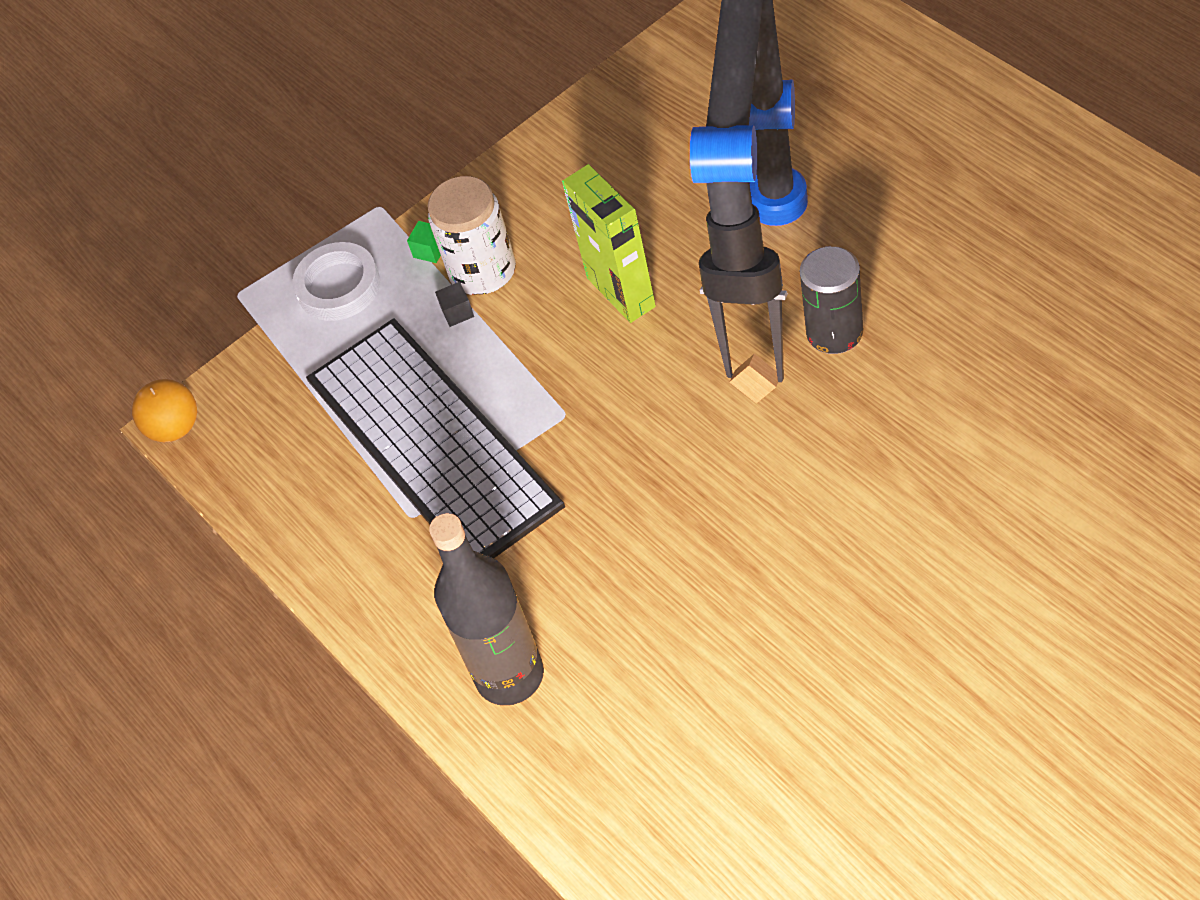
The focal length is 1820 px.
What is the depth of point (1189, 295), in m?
2.07
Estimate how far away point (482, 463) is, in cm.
207.4
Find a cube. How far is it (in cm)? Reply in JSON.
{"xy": [423, 243], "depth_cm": 224.9}
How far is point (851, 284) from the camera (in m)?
2.00
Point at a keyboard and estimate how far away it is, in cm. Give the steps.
Position in the image: (434, 440)
Opposite edges: (393, 480), (474, 406)
Apparent span = √((474 − 393)² + (480 − 406)²) = 110 px
True span ≈ 12.9 cm
Distance = focal length × true span / apparent span = 1820 × 12.9 / 110 = 213.4 cm
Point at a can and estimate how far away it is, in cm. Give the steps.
Position in the image: (832, 299)
Opposite edges: (803, 302), (860, 298)
Apparent span = √((860 − 803)² + (302 − 298)²) = 57 px
True span ≈ 6.4 cm
Distance = focal length × true span / apparent span = 1820 × 6.4 / 57 = 204.4 cm
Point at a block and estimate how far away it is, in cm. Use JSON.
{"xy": [755, 378], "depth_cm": 197.5}
